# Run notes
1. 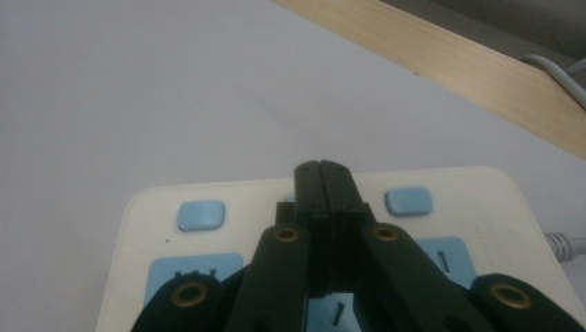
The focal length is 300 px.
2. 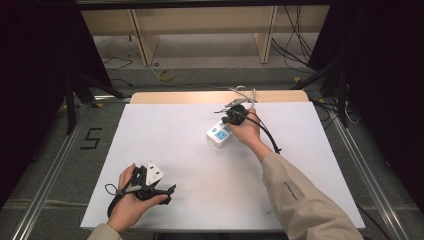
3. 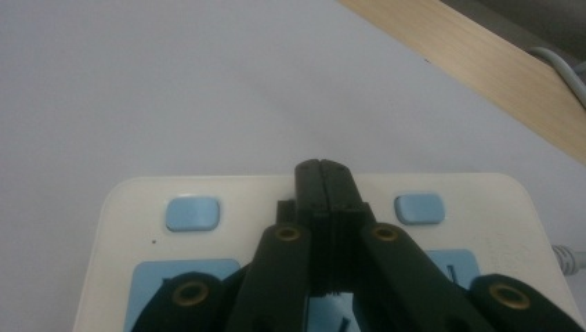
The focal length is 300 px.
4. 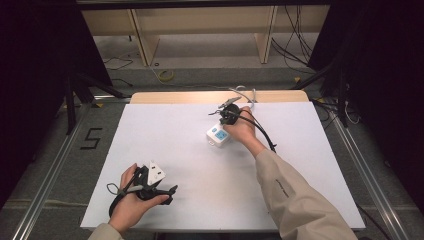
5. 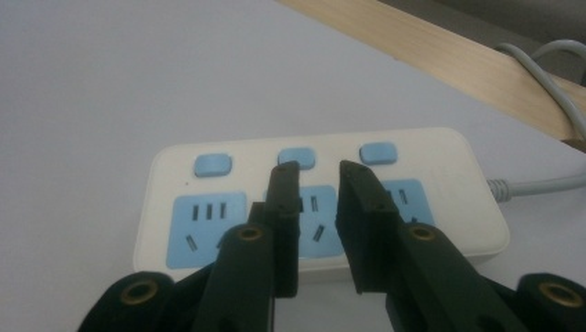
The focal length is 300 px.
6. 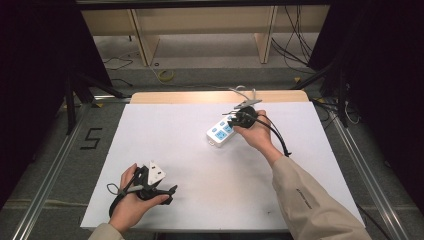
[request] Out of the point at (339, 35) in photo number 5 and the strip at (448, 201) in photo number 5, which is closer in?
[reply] strip at (448, 201) in photo number 5
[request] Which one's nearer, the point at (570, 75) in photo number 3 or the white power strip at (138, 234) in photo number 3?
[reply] white power strip at (138, 234) in photo number 3
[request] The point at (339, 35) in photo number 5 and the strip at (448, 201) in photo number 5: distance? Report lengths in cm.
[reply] 17.6
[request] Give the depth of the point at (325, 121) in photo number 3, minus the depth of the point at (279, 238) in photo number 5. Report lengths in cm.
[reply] 9.2
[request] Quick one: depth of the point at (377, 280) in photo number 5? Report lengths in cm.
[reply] 7.7
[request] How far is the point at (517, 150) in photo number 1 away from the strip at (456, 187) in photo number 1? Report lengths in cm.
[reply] 8.0
